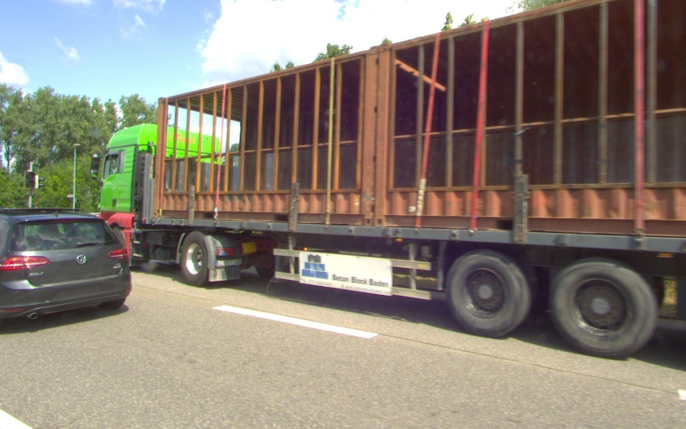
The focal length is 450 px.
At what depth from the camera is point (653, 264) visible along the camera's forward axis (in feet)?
15.7

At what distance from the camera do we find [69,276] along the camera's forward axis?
5843mm

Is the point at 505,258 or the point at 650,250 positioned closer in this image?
the point at 650,250

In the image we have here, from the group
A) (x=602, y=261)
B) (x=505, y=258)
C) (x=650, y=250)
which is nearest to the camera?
(x=650, y=250)

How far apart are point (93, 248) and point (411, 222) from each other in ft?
13.8

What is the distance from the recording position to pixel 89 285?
603 cm

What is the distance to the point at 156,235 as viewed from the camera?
35.0ft

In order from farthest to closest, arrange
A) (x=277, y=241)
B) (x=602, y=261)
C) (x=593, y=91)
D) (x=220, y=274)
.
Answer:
1. (x=277, y=241)
2. (x=220, y=274)
3. (x=593, y=91)
4. (x=602, y=261)

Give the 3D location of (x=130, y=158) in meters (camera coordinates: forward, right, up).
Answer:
(11.29, -5.15, 1.32)

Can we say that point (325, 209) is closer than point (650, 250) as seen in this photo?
No

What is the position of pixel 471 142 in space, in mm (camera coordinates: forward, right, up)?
(8000, 2344, 1257)

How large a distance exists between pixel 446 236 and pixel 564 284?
2150 mm

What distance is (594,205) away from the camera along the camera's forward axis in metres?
4.70

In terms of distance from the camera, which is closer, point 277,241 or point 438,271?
point 438,271

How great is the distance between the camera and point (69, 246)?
5852 mm

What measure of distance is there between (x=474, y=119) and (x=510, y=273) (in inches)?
147

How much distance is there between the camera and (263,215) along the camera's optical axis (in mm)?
8098

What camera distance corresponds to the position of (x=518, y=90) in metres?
7.56

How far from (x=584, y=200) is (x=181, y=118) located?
806 centimetres

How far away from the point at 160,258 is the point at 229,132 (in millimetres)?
3955

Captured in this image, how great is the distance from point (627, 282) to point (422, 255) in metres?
2.46

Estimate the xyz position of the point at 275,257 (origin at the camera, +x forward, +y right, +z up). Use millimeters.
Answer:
(9806, -1439, -876)

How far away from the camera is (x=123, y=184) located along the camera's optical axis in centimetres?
1150
